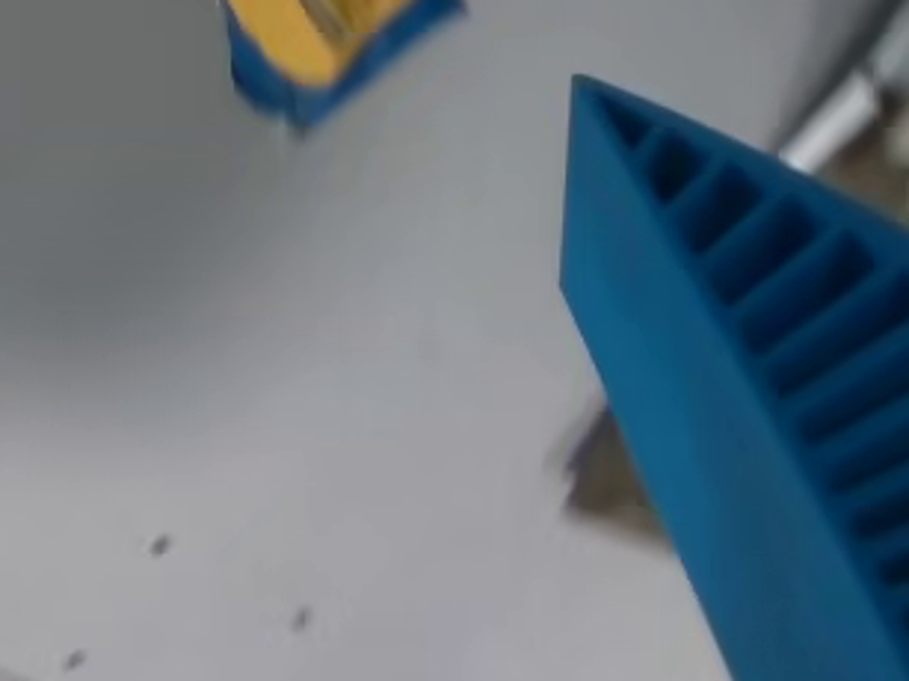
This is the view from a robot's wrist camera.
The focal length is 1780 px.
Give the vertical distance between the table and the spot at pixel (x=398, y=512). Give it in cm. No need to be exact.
0 centimeters

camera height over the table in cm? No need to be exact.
31 centimeters

